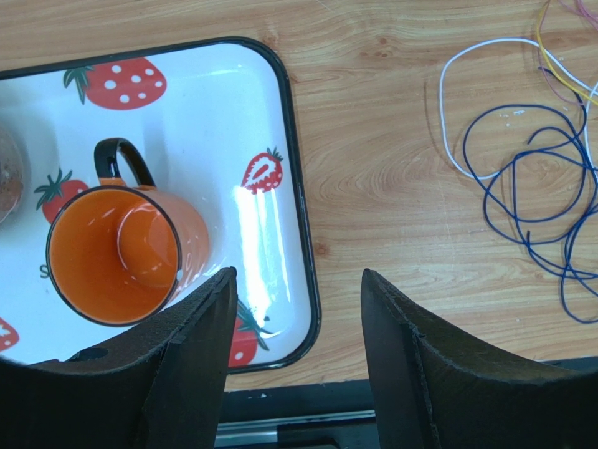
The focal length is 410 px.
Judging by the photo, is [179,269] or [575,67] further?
[575,67]

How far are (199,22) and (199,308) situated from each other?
0.984ft

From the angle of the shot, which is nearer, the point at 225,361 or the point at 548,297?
the point at 225,361

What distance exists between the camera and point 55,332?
34.5 cm

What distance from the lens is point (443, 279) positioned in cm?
33.9

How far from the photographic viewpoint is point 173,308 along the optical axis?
0.333ft

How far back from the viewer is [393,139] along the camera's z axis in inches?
13.10

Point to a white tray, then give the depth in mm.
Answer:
(297, 216), 326 mm

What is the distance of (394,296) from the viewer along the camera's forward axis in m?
0.113

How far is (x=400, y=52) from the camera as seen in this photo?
329 mm

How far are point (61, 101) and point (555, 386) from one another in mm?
385

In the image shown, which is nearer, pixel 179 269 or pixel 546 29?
pixel 179 269

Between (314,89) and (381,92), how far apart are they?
0.179 feet

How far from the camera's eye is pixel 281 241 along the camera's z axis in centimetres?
33.5

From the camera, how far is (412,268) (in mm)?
339

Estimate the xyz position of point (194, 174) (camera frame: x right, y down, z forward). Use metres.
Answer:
(-0.086, -0.041, 0.334)

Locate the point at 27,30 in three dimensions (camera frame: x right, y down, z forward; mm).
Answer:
(-225, -161, 333)

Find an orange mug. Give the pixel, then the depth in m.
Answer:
(117, 253), 0.329 m

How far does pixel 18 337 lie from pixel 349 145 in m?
0.327
